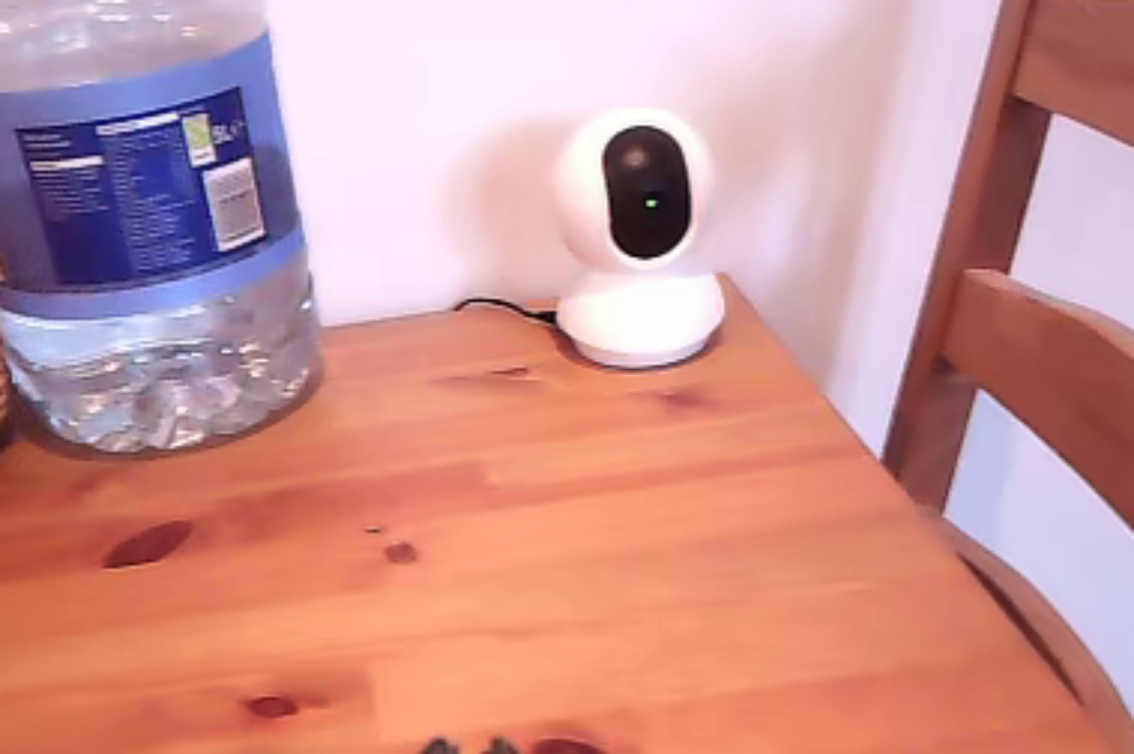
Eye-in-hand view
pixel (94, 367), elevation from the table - 4.8 cm.
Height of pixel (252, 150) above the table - 13.2 cm.
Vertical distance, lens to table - 27.8 cm.
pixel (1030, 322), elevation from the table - 1.6 cm.
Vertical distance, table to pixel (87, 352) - 5.6 cm.
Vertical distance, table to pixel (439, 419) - 0.0 cm.
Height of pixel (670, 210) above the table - 7.8 cm.
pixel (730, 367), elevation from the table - 0.0 cm.
